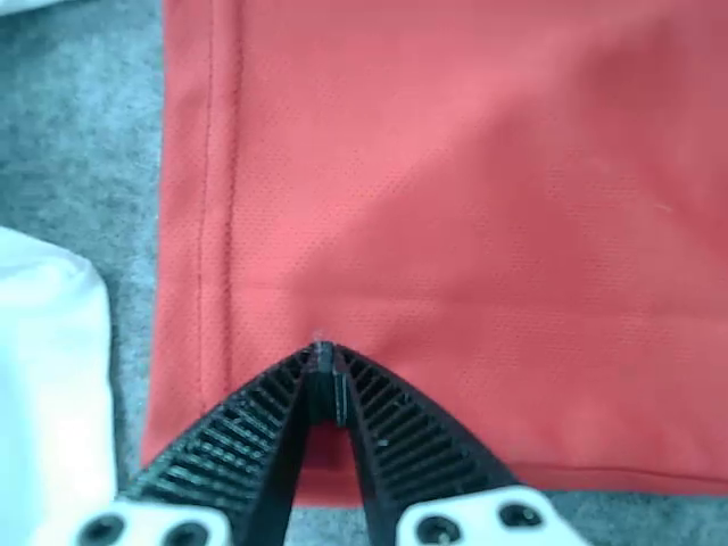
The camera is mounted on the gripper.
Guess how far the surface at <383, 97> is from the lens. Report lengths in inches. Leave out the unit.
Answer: 5.4
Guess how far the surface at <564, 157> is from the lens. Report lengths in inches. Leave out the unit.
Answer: 5.4
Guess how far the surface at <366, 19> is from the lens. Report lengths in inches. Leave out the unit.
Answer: 5.4
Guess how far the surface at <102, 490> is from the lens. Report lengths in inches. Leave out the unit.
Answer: 5.1
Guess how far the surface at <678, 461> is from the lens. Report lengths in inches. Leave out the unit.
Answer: 5.4
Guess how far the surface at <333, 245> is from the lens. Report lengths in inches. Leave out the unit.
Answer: 5.3
